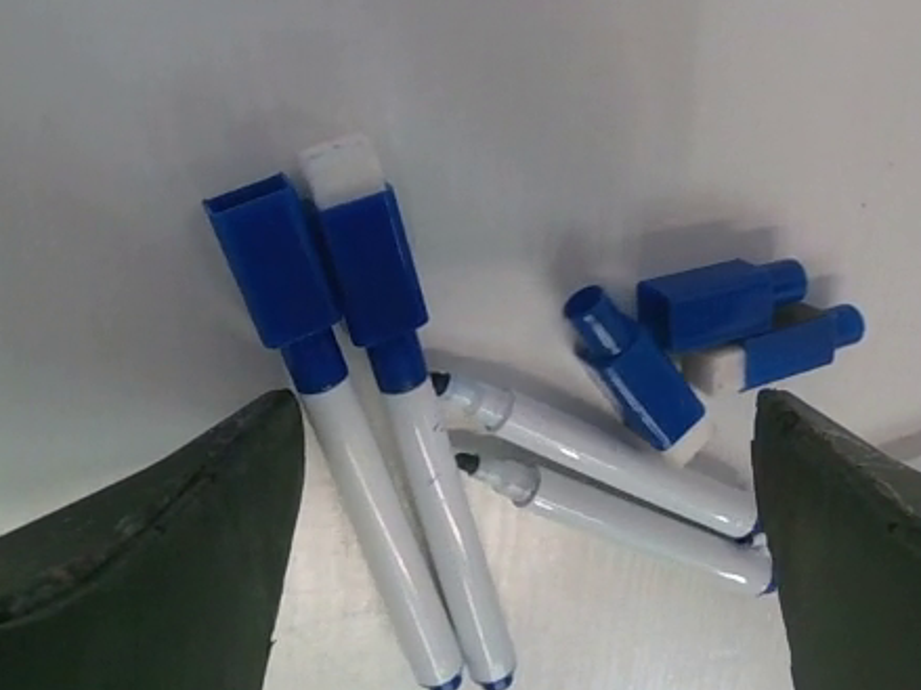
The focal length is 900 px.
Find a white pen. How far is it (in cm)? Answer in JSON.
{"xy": [345, 177], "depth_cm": 13.6}
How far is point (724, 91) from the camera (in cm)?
16.7
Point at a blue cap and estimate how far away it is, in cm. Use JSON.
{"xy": [256, 212], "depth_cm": 12.8}
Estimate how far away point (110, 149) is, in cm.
12.8
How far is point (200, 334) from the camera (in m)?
0.140
